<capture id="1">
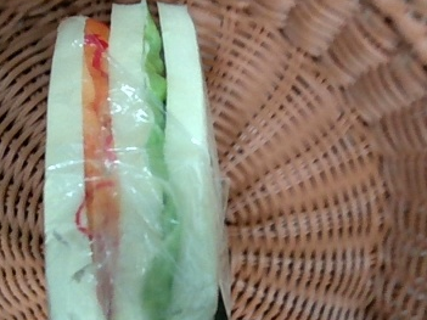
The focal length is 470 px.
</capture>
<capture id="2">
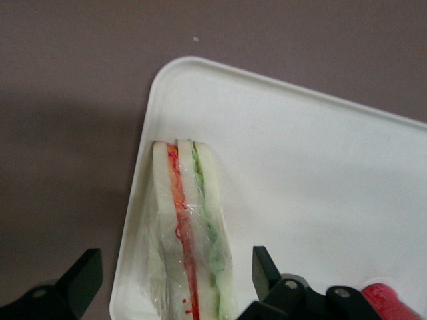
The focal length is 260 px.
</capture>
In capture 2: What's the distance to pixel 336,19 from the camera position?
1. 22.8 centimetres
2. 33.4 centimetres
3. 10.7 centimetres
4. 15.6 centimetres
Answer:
1. 22.8 centimetres
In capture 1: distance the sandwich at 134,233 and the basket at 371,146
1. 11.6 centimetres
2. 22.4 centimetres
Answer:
1. 11.6 centimetres
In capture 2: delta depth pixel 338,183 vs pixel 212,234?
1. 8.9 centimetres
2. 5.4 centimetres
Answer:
1. 8.9 centimetres
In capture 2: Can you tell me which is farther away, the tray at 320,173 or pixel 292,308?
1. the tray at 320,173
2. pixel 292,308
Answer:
1. the tray at 320,173
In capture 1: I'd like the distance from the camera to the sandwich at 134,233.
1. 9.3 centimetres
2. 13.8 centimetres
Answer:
2. 13.8 centimetres
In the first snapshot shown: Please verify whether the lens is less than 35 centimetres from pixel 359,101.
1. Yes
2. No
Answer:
1. Yes
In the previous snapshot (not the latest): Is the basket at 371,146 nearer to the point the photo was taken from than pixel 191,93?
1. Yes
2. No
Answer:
2. No
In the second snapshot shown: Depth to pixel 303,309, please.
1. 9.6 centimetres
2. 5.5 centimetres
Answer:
1. 9.6 centimetres
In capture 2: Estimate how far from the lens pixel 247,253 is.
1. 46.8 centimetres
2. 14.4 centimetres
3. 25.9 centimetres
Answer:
3. 25.9 centimetres
